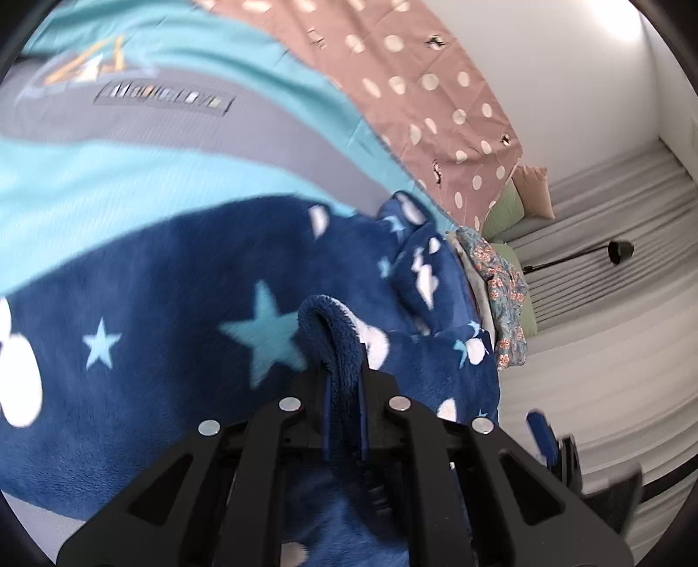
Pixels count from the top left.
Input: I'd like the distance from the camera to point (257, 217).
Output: 6.2 inches
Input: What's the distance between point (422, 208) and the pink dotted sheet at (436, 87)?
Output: 31.9 inches
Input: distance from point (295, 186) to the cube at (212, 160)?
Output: not found
